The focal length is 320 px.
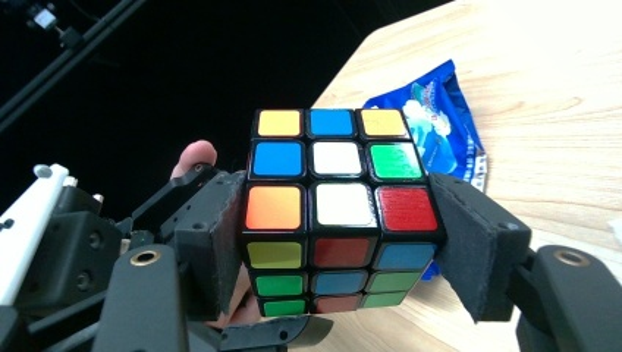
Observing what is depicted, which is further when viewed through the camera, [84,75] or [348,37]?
[348,37]

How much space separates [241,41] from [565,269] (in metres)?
1.223

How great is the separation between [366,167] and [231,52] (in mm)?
1151

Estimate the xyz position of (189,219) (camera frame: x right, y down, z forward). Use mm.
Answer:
(-26, 9, 69)

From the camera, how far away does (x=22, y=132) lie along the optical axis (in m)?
0.844

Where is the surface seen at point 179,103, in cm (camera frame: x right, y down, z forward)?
(-42.9, -23.9, 104.7)

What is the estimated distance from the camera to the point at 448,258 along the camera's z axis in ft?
0.273

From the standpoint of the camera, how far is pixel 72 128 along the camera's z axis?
0.901 metres

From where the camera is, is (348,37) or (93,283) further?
(348,37)

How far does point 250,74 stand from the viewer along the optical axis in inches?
45.84

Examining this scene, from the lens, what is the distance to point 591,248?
0.601ft

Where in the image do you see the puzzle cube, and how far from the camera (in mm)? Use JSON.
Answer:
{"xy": [339, 213], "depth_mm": 84}

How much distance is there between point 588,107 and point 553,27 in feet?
0.430

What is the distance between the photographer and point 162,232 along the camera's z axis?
0.170 metres

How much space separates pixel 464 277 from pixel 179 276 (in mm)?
64

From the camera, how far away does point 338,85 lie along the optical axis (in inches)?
23.18

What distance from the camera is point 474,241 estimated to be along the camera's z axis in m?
0.071

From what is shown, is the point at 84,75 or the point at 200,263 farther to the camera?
the point at 84,75
